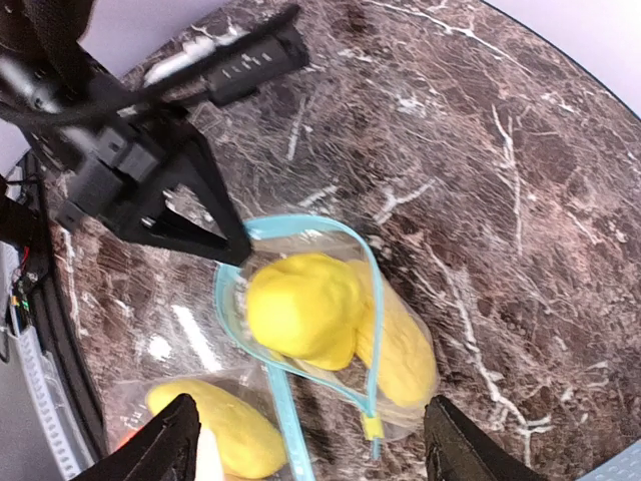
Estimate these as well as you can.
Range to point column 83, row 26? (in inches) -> About 4.6 in.
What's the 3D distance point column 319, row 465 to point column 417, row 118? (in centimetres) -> About 34.0 cm.
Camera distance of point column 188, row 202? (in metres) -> About 0.353 m.
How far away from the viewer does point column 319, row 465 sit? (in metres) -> About 0.243 m.
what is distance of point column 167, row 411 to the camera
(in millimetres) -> About 79 mm.
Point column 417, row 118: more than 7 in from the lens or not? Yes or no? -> Yes.
